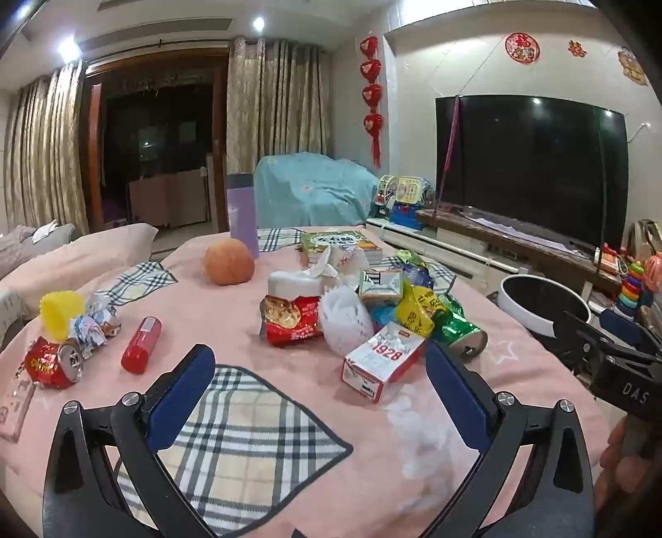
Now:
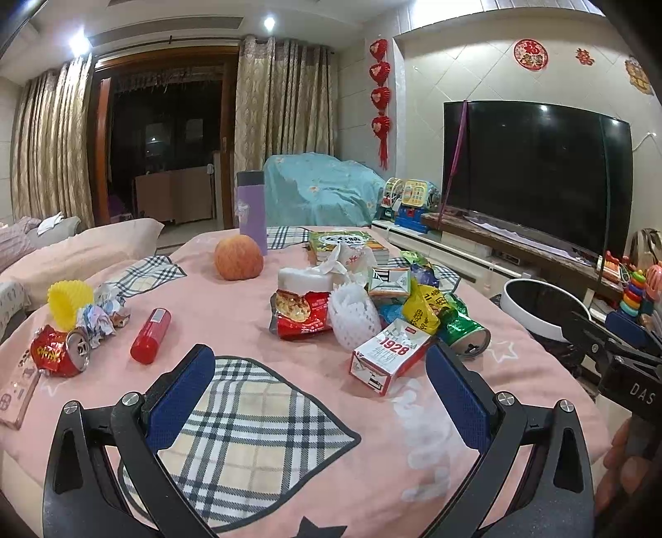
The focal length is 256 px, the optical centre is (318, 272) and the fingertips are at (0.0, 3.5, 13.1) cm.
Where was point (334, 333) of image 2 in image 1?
[326, 339]
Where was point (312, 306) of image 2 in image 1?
[302, 311]
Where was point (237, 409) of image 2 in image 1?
[227, 419]
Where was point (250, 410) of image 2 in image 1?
[241, 421]
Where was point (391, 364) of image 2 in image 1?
[383, 371]
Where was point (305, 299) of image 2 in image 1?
[295, 304]
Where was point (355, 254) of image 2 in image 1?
[346, 256]
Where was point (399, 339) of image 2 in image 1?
[392, 344]
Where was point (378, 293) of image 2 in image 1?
[370, 296]
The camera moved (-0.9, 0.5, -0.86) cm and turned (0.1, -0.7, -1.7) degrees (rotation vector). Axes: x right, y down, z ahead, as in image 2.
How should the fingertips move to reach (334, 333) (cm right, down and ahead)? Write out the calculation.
In image 1: (326, 339)
Lens distortion: small
Corrected for the turn = (326, 339) rotated by (-0.1, 0.7, 1.7) degrees = (327, 340)
Shift in x = 327 - 334 = -7 px, too small to triangulate
Estimated depth ~ 28.2 cm
Right of the camera ~ 1.9 cm
Down from the camera ~ 6.9 cm
Offset = (right, down, depth) - fingertips = (1.9, 6.9, 28.2) - (0.0, 3.5, 13.1) = (1.9, 3.4, 15.1) cm
Between the fingers? no
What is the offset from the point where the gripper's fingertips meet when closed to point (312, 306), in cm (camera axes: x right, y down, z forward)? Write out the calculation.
In image 1: (302, 311)
Lens distortion: small
Corrected for the turn = (302, 311) rotated by (-0.1, 0.7, 1.7) degrees = (304, 311)
Shift in x = 304 - 312 = -8 px, too small to triangulate
Estimated depth ~ 31.3 cm
Right of the camera = (x - centre x) * depth / focal length = (312 - 318) * 31.3 / 256 = -0.7 cm
Down from the camera = (y - centre y) * depth / focal length = (306 - 272) * 31.3 / 256 = 4.2 cm
Offset = (right, down, depth) - fingertips = (-0.7, 4.2, 31.3) - (0.0, 3.5, 13.1) = (-0.7, 0.7, 18.2) cm
Between the fingers? no
